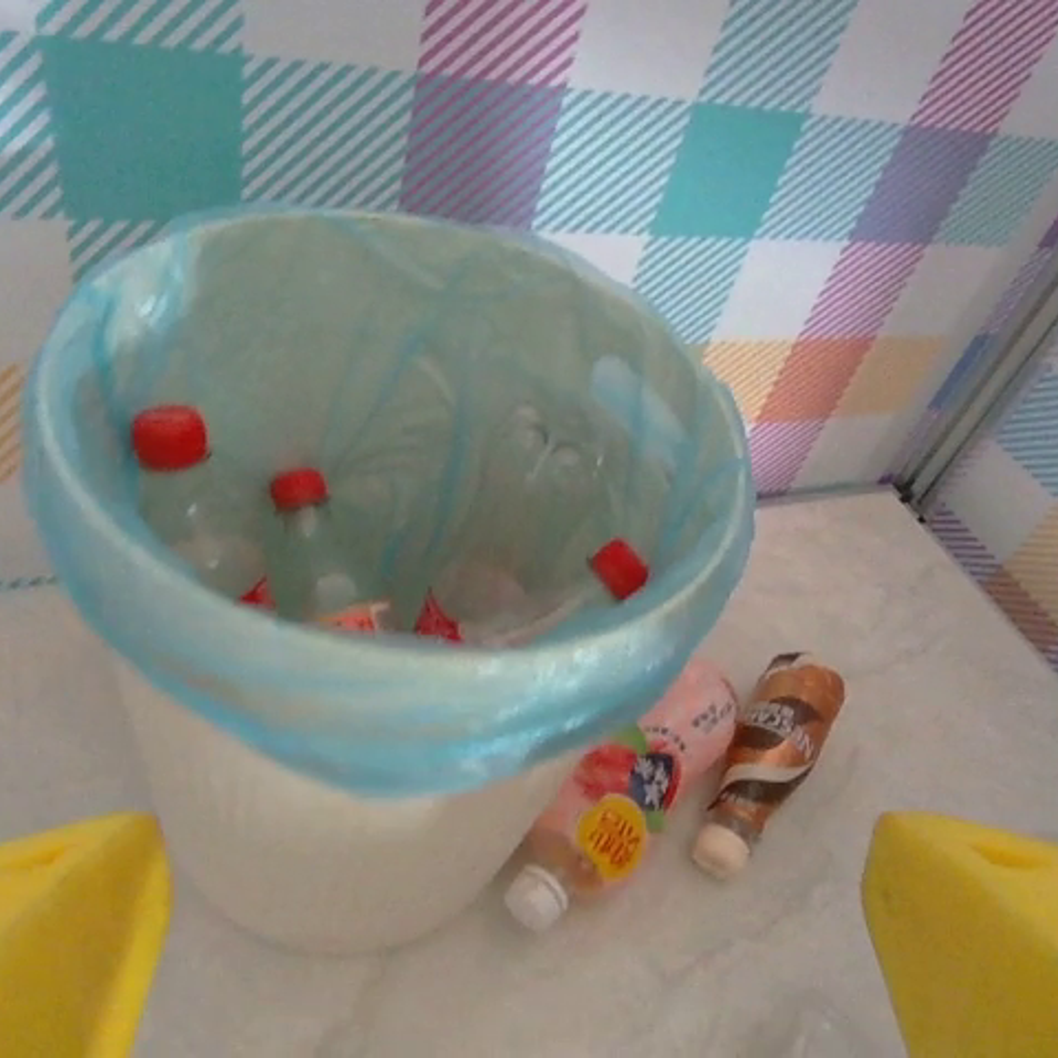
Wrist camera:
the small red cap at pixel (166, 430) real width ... 2.9 centimeters
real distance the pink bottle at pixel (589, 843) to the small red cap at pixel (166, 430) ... 30.3 centimeters
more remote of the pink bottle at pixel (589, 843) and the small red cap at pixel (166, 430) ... The pink bottle
